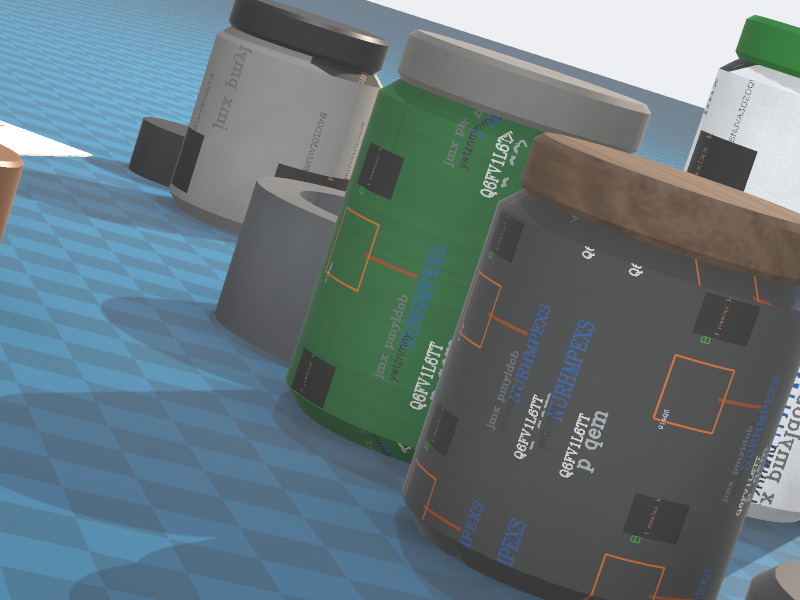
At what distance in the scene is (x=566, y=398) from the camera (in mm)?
528

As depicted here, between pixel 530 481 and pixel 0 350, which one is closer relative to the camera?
pixel 530 481

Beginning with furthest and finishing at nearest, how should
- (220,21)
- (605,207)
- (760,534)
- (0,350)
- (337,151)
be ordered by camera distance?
(220,21) → (337,151) → (760,534) → (0,350) → (605,207)

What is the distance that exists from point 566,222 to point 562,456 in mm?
56

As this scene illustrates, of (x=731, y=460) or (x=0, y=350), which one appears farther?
(x=0, y=350)

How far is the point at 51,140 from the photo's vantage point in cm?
105.9

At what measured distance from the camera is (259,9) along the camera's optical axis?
95.1 cm

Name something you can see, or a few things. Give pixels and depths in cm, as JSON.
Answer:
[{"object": "jar", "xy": [276, 108], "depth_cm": 94.7}]

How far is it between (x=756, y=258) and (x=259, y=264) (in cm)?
24.6

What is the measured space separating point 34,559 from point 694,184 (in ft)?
0.650

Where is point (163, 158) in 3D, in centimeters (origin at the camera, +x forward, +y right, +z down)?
(103.7, -11.0, -6.6)

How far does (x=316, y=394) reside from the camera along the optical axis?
642 millimetres

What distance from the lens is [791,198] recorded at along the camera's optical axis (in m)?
0.697

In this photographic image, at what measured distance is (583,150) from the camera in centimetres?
54.3

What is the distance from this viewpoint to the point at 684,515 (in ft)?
1.756

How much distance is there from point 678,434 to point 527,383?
0.123 feet

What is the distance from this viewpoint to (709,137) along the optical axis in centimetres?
71.9

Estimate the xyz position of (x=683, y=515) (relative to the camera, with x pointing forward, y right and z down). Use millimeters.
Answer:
(535, 68, 52)
